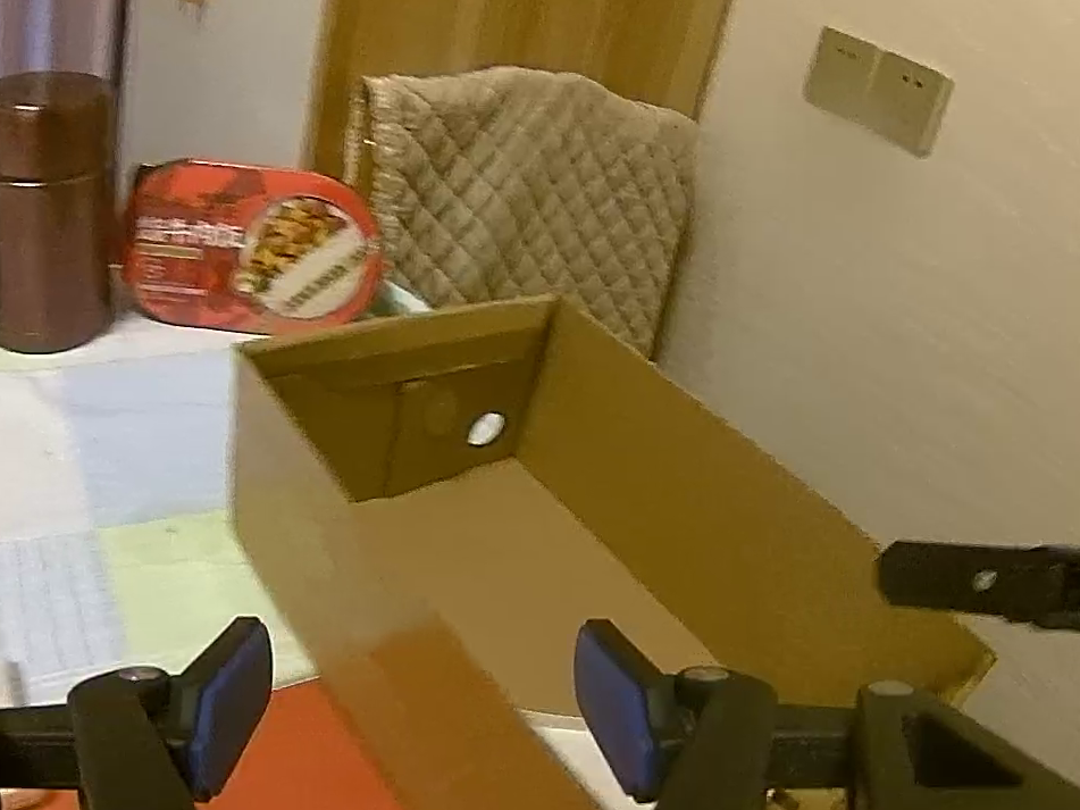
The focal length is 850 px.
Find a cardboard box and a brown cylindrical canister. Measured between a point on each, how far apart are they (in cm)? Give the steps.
Cardboard box: pixel (534, 540), depth ≈ 52.6 cm
Brown cylindrical canister: pixel (41, 124), depth ≈ 50.3 cm
Offset in the image plane ≈ 42.6 cm
Depth offset = 52.6 - 50.3 = 2.3 cm
Total distance = √(offset in the image plane² + depth offset²) = √(42.6² + 2.3²) = 42.7 cm
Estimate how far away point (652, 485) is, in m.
0.484
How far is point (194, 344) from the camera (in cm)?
63.7
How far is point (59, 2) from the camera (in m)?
1.229
